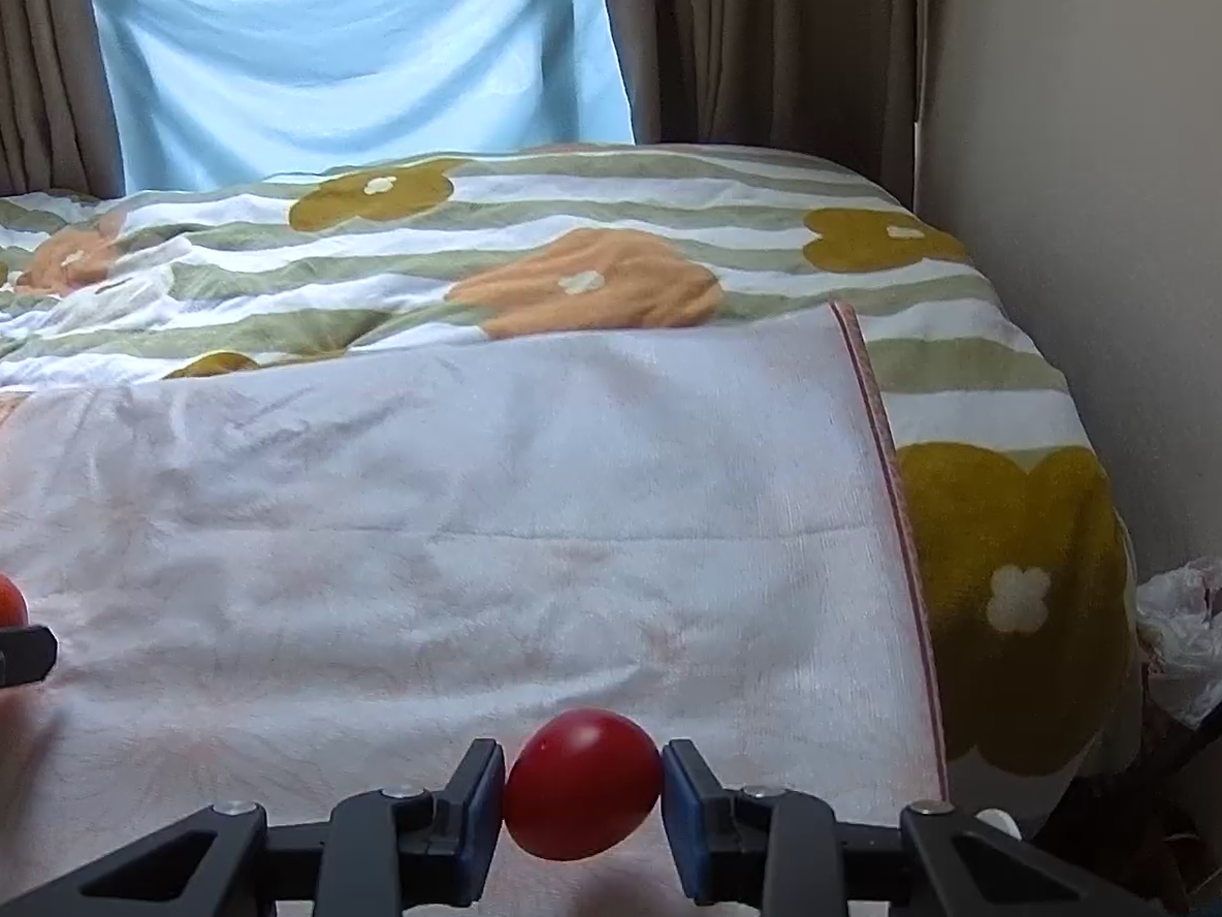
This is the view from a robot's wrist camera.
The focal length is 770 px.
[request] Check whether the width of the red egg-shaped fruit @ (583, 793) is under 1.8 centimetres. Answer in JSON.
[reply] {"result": false}
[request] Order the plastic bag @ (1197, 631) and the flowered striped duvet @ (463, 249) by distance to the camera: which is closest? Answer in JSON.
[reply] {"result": "plastic bag"}
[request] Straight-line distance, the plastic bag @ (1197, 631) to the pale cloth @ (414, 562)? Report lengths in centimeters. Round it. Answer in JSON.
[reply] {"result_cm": 65}
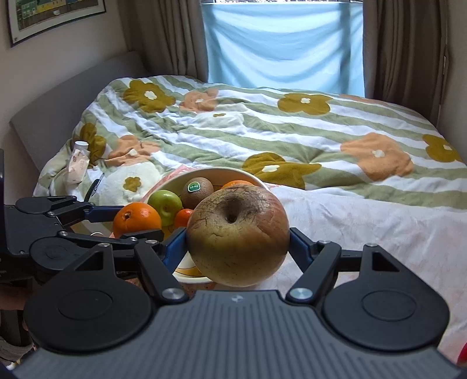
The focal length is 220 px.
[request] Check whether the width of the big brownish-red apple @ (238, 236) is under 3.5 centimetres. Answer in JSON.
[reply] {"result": false}
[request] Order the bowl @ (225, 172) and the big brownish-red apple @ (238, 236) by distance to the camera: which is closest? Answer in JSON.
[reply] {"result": "big brownish-red apple"}
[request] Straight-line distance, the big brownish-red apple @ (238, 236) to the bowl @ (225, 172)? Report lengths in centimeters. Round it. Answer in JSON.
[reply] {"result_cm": 25}
